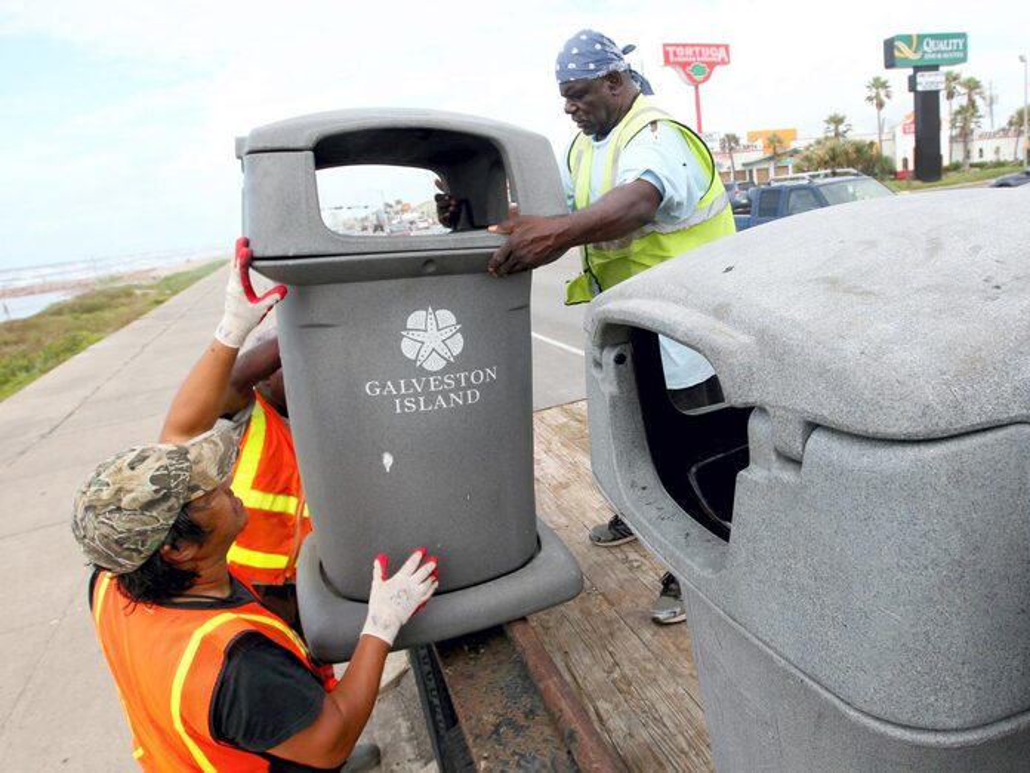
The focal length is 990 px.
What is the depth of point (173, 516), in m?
1.70
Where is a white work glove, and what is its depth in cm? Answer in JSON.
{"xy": [244, 301], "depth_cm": 190.7}
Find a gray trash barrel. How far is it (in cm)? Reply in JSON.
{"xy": [406, 367], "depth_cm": 188.4}
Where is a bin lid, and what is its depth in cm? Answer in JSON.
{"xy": [372, 120], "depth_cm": 186.0}
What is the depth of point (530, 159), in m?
1.98
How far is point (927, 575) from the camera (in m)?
0.97
